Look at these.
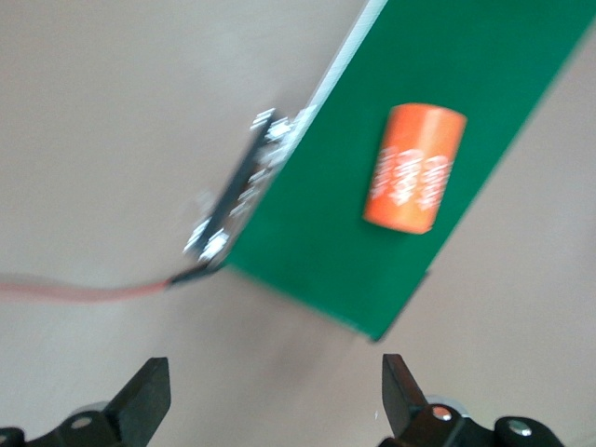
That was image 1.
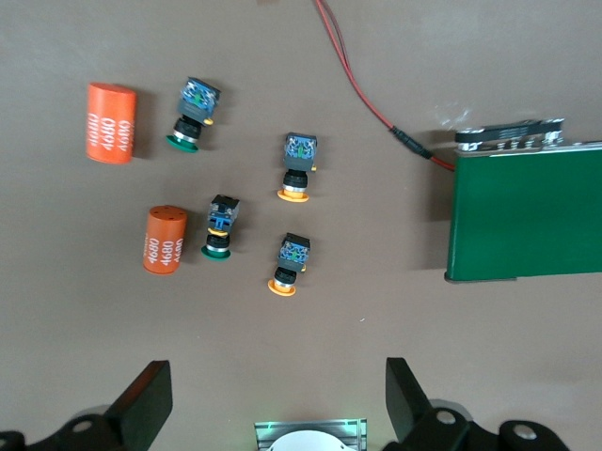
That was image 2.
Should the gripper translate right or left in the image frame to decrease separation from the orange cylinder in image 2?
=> left
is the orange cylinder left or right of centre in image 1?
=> right
